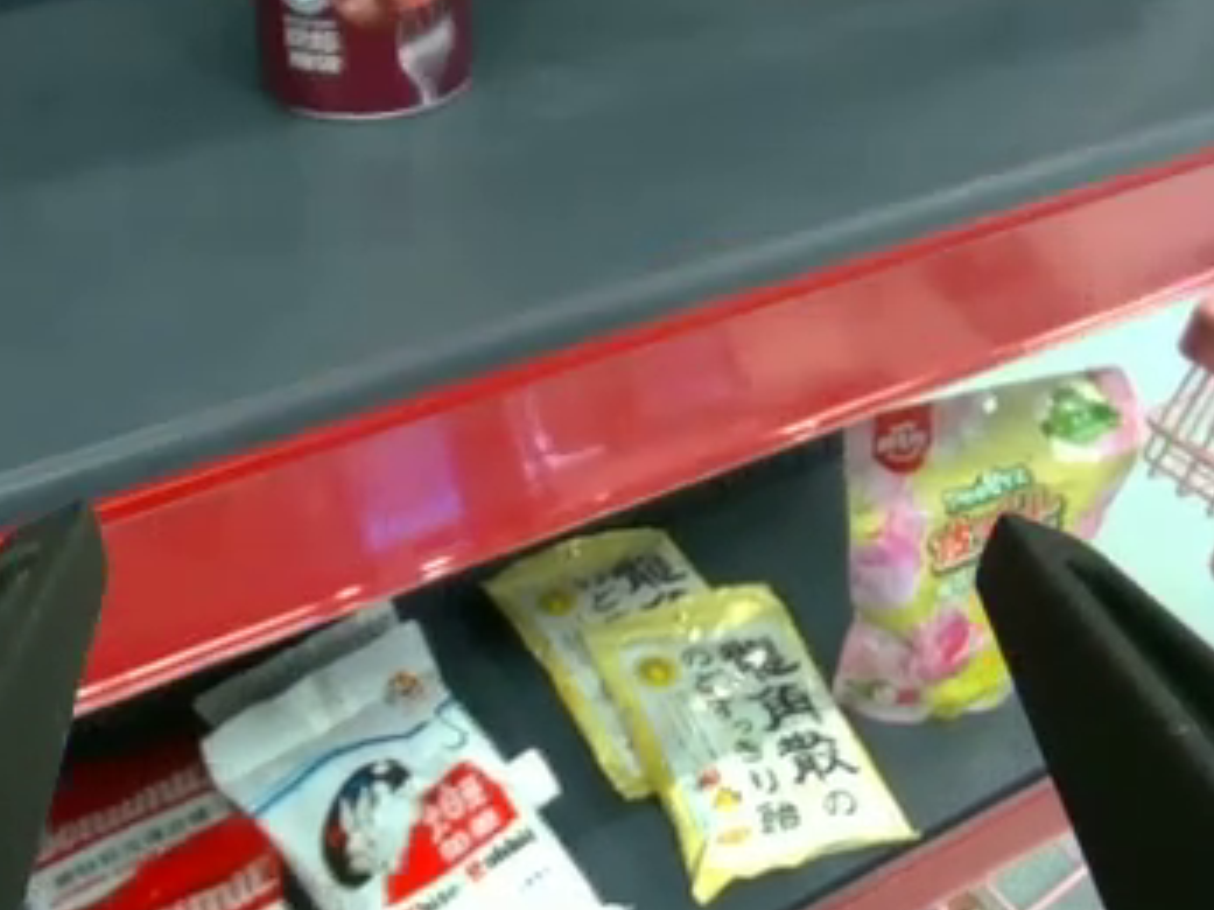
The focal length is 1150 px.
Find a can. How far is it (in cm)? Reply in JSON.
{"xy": [362, 8], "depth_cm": 32.0}
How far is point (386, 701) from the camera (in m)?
0.64
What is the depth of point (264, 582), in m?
0.24
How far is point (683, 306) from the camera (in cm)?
26.4
